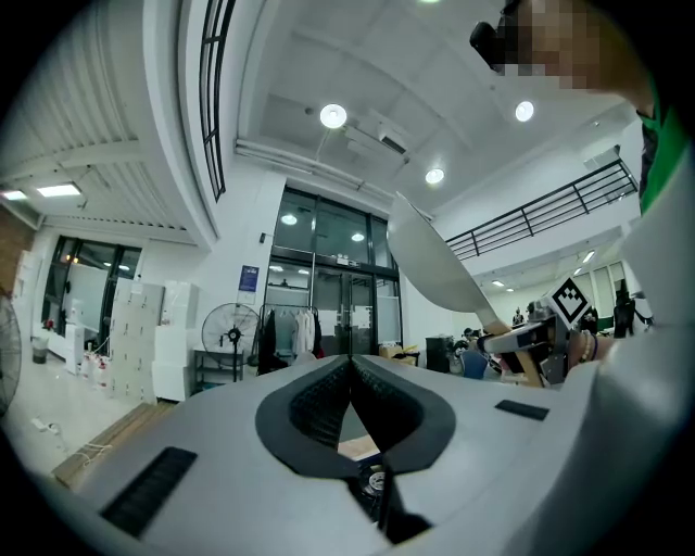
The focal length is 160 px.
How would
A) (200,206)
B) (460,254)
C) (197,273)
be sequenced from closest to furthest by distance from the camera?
(200,206), (197,273), (460,254)

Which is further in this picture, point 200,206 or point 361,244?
point 361,244

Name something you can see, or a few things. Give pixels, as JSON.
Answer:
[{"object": "pan", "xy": [433, 264]}]

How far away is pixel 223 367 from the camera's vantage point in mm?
2167

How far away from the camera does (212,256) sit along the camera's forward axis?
2517 millimetres

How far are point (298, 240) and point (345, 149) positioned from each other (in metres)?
3.116

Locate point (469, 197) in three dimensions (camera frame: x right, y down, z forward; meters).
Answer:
(4.359, -2.890, 4.818)

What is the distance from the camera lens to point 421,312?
5.095 meters

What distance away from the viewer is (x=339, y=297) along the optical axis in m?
4.055

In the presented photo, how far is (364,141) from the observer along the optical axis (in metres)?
3.465

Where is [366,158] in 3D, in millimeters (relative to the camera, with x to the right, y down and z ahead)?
(557, -3712, 4463)

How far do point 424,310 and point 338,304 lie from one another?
3.037 meters

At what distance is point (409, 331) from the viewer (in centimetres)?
459.9

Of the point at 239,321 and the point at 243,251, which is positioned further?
the point at 243,251

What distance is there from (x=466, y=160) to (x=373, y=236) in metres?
4.139

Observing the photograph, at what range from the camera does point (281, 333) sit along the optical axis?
3.089 meters

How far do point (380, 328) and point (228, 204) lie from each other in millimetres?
4841

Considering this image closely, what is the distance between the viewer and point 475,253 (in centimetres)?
444.4
